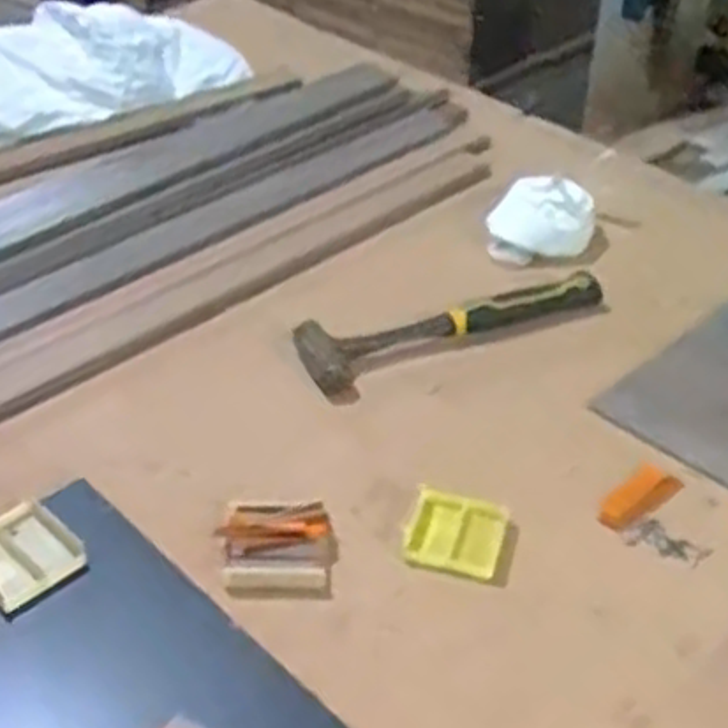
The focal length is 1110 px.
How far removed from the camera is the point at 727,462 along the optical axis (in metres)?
0.82

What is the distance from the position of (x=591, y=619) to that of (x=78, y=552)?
1.085 feet

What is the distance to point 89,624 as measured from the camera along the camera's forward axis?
0.69 m

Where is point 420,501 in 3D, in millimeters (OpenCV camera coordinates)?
(39, 95, 773)

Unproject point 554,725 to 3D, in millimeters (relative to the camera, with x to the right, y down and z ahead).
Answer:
(111, 212, 657)

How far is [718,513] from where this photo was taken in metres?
0.79

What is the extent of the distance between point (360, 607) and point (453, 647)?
6.5 cm

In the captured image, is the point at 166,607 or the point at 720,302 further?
the point at 720,302

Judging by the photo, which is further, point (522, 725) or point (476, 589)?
point (476, 589)

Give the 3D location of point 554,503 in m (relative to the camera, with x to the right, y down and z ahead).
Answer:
(0.133, 0.098, 0.788)

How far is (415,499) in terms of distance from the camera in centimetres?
77.5

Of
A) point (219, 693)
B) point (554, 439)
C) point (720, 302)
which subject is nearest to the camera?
point (219, 693)

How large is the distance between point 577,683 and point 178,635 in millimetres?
243

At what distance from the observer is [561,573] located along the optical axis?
0.75 meters

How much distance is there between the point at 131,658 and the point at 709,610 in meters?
0.37

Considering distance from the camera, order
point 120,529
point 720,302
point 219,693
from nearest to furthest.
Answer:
point 219,693
point 120,529
point 720,302

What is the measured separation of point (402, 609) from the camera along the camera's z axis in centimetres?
71.9

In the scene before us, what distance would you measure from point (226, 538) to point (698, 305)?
43.4 cm

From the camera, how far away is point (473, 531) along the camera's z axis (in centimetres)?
76.2

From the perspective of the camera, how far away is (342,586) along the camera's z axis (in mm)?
731

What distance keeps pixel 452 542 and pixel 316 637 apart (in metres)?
0.12

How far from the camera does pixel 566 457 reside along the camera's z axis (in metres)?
0.82

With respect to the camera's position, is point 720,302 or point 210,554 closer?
point 210,554
